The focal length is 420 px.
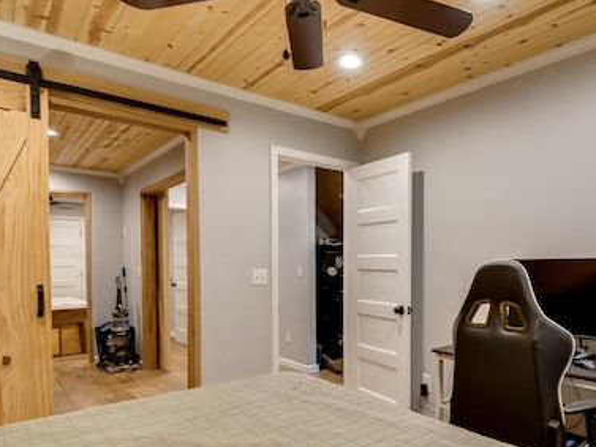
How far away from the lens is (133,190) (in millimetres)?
5972

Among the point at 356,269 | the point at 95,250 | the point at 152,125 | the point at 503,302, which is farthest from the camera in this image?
the point at 95,250

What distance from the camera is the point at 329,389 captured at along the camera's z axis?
1691 mm

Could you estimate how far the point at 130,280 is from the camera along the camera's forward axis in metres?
6.11

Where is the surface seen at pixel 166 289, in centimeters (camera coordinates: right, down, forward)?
(-157, 85, 539)

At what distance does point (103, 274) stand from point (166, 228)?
4.86 ft

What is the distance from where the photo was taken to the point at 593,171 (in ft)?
7.37

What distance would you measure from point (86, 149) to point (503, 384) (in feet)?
15.9

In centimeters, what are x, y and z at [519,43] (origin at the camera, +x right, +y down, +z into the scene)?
(133, -107, 242)

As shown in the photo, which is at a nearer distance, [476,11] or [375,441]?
[375,441]

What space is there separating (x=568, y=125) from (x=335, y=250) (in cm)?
302

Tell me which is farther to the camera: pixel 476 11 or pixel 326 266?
pixel 326 266

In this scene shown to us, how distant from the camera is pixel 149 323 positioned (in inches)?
212

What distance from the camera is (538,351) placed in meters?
1.38

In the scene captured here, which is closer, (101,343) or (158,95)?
(158,95)

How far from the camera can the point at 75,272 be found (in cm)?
702

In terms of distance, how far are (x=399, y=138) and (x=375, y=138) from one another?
32 centimetres

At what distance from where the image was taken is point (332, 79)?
305 cm

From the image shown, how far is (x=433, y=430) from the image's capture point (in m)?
1.23

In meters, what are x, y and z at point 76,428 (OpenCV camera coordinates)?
(-0.71, 0.68, 1.43)

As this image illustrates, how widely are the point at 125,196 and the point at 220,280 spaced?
3.85m

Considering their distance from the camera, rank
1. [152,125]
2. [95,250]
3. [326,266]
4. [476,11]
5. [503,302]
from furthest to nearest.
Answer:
1. [95,250]
2. [326,266]
3. [152,125]
4. [476,11]
5. [503,302]

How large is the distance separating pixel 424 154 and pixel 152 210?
3617 millimetres
